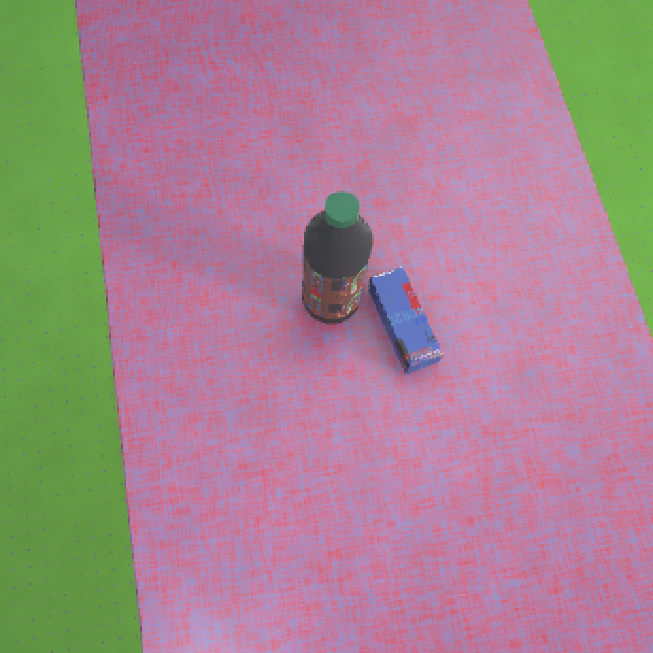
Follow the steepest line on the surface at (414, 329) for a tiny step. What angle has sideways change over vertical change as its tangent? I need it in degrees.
90

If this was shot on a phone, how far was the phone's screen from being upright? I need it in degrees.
70

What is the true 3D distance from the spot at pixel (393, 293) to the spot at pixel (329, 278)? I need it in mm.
122

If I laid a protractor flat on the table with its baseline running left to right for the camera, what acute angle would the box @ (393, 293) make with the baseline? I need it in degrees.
69

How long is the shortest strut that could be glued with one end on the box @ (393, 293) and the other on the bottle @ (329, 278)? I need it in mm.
10

